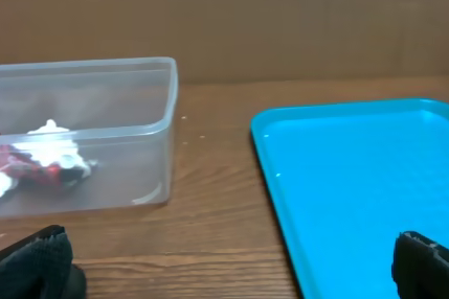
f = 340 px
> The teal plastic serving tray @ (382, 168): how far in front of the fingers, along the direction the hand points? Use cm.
Roughly 25.7 cm ahead of the tips.
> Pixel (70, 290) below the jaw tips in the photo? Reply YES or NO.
YES.
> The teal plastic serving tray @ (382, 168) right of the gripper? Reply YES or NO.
YES
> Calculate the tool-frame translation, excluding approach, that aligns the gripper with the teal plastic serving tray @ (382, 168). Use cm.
Move 17.0 cm to the right and 14.5 cm down.
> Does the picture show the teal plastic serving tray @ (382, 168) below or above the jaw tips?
In the picture, the teal plastic serving tray @ (382, 168) is above the jaw tips.
